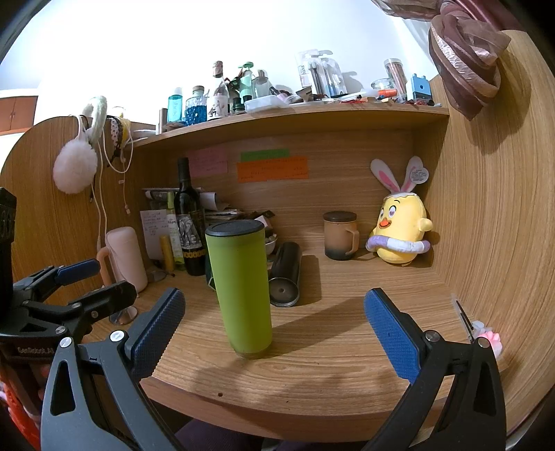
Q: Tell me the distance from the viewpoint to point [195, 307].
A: ~38.2 cm
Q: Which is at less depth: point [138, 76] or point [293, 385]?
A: point [293, 385]
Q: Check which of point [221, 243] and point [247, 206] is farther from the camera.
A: point [247, 206]
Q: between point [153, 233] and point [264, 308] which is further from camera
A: point [153, 233]
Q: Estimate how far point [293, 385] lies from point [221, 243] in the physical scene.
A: ~18.8 cm
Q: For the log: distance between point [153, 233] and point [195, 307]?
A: ~29.2 cm
